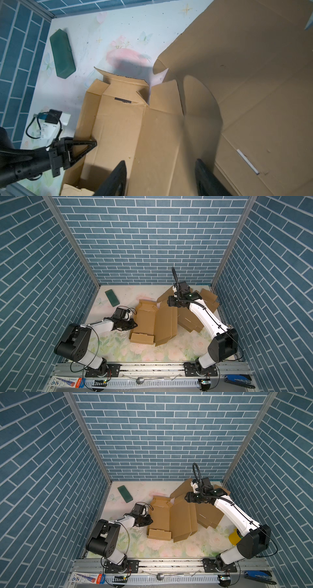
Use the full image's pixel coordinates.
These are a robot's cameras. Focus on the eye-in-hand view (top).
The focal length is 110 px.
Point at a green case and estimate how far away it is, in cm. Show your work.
Location: (62, 54)
Opposite edges: (58, 29), (67, 77)
Size in the image = √((67 - 58)² + (77 - 29)²) = 49 px
Actual size ≈ 20.2 cm
Distance from the camera = focal length · actual size / size in the image = 110 · 20.2 / 49 = 45.3 cm
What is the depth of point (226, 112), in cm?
27.0
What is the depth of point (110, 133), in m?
0.353
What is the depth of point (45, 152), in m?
0.269
